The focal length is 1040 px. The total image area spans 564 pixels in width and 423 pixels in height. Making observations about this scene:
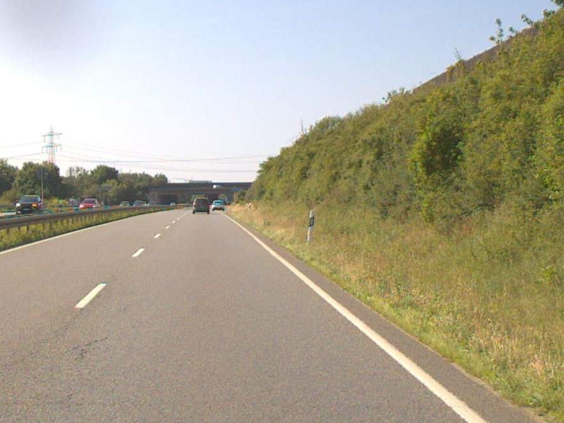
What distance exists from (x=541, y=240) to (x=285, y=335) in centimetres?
903

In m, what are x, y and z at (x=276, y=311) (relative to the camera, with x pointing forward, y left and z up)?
(13.89, 0.07, -1.27)

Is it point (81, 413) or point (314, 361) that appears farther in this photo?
point (314, 361)

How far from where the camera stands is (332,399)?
26.0 ft

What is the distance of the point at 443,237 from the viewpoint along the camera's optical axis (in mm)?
26141

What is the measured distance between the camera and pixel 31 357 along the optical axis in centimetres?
962

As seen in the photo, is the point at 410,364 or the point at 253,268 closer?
the point at 410,364

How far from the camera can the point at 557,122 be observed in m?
20.7

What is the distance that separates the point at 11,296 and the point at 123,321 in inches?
145

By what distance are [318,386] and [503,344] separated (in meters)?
1.85

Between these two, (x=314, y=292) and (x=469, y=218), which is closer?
(x=314, y=292)

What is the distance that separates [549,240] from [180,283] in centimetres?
654

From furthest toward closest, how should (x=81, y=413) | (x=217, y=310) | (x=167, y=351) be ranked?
(x=217, y=310)
(x=167, y=351)
(x=81, y=413)

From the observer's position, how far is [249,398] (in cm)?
788

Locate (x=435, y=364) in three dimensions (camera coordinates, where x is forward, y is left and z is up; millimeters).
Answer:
(9560, -1386, -1328)

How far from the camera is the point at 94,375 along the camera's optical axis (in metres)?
8.65

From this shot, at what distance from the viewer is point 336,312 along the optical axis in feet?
45.4

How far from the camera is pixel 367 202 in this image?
38.9 m

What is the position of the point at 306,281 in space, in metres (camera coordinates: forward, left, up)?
(18.69, -0.43, -1.20)

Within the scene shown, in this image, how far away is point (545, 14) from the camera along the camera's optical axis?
84.2 ft

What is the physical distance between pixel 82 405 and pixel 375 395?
2226mm

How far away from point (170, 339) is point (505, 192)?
46.4 feet

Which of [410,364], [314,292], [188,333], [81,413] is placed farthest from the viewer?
[314,292]
